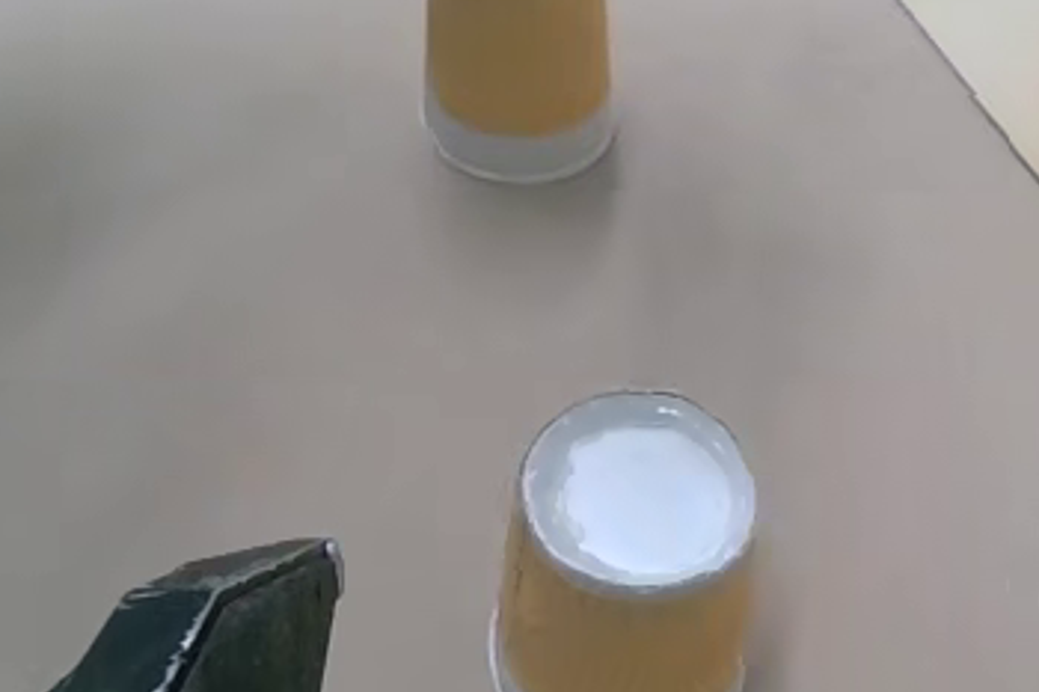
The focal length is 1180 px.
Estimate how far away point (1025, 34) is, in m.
0.49
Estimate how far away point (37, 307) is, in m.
0.37
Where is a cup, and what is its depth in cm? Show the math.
Location: (618, 628)
Edges: (505, 572), (748, 595)
Apparent span = √((748 − 505)² + (595 − 572)²) = 244 px
Actual span ≈ 5.5 cm
Distance = focal length × actual span / apparent span = 1180 × 5.5 / 244 = 26.6 cm
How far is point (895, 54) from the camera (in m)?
0.48
